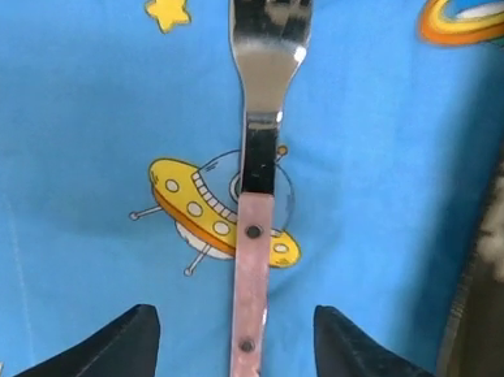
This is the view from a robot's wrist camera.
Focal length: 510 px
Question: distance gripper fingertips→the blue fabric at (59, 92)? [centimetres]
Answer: 8.9 centimeters

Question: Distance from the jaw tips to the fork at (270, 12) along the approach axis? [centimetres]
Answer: 6.3 centimeters

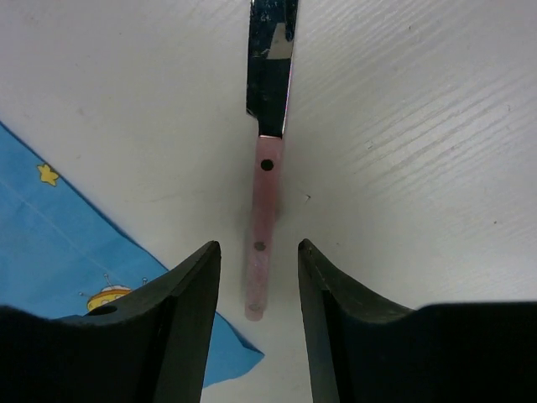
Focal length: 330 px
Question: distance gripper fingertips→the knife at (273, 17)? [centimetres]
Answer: 9.4 centimeters

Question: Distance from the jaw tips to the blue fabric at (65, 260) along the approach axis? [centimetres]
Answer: 2.2 centimeters

